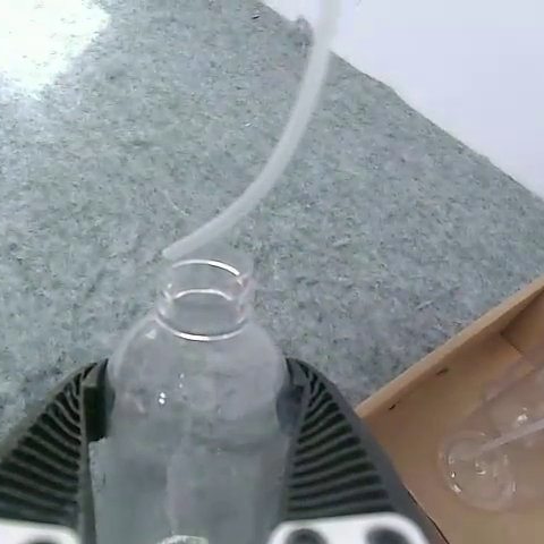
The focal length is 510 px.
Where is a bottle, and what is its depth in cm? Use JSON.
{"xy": [194, 453], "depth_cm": 12.0}
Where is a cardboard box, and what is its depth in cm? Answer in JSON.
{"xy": [418, 407], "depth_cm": 26.0}
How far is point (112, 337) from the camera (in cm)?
25.8
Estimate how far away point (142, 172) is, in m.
0.322
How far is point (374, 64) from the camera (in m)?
0.433
